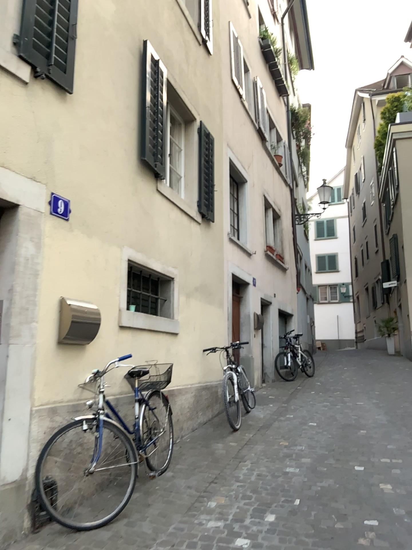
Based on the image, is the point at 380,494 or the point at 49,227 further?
the point at 380,494

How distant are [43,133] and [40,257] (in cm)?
89

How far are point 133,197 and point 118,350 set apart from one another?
4.87 feet

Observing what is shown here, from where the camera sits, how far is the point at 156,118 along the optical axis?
491 cm

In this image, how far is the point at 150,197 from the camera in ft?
16.0

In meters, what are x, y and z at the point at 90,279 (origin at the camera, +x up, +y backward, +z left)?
(-0.05, -3.70, 0.94)

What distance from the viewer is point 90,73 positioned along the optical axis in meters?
3.88

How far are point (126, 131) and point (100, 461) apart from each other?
296cm

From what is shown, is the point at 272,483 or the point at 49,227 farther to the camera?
the point at 272,483

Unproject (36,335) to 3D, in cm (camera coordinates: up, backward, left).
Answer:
(-41, -304, 113)

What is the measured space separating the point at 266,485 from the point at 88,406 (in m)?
1.54

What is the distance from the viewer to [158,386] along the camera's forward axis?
4371 millimetres

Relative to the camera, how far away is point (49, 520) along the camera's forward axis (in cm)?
294

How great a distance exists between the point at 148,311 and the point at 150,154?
1636 millimetres

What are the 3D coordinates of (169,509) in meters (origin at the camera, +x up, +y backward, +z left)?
(-1.66, -3.24, 0.26)

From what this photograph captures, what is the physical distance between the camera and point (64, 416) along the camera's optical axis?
3.28 meters

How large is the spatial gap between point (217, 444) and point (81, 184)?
2.94m

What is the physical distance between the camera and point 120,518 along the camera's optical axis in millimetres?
3123

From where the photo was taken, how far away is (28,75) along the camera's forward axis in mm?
3139

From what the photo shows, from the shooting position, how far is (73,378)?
342 cm

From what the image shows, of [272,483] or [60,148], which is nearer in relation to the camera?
[60,148]
